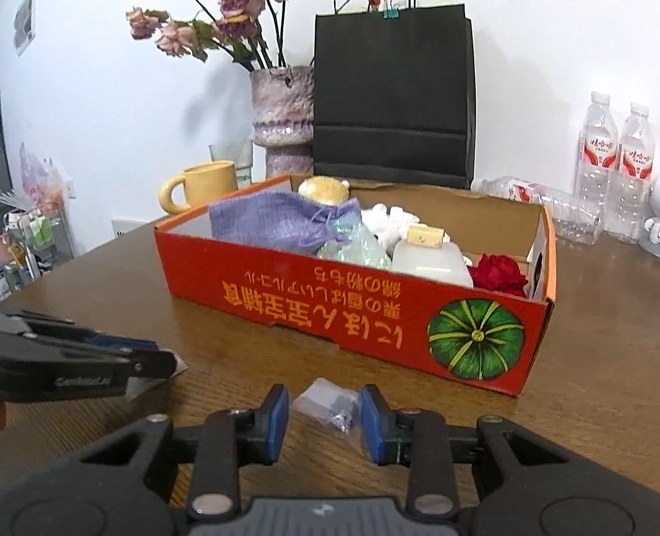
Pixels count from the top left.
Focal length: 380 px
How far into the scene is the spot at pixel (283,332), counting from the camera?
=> about 286 mm
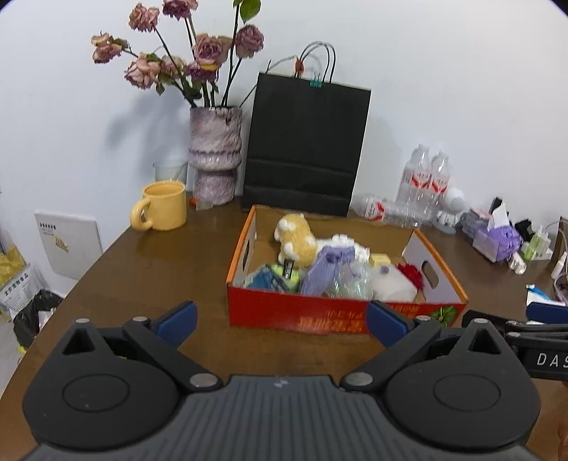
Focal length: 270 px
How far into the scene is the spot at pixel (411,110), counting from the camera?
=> about 596 mm
